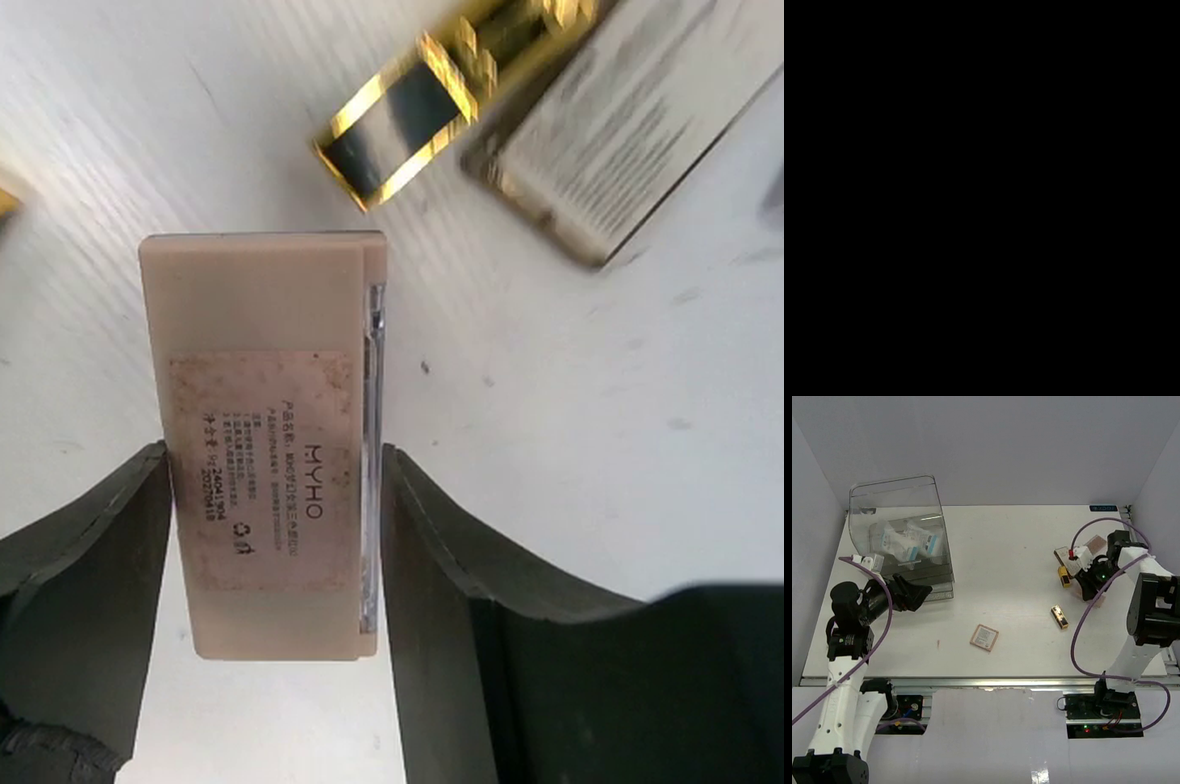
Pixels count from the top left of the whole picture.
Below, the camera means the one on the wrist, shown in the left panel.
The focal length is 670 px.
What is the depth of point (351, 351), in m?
0.128
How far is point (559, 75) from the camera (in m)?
0.174
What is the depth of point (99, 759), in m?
0.091
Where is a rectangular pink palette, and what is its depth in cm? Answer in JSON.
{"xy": [263, 359], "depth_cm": 12.8}
